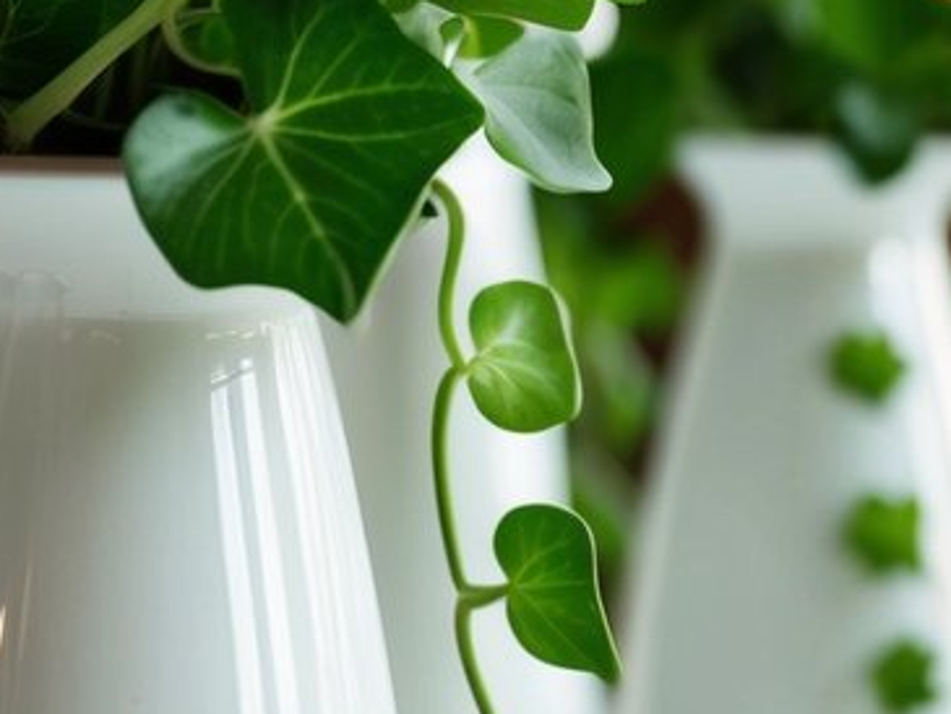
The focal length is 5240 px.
**Question:** What's the depth to the ivy leaf at (300,144)? A rough figure will do.
**Answer:** ~83 centimeters

**Question:** What's the depth to the potted plant at (850,415)? A rough figure will do.
**Answer:** ~136 centimeters

**Question:** What's the depth to point (855,14)? A rough figure will do.
**Answer:** ~133 centimeters

**Question:** What's the depth to point (303,63)? A rough figure will do.
**Answer:** ~83 centimeters

**Question:** What's the depth to point (551,118)? A rough figure will do.
**Answer:** ~89 centimeters

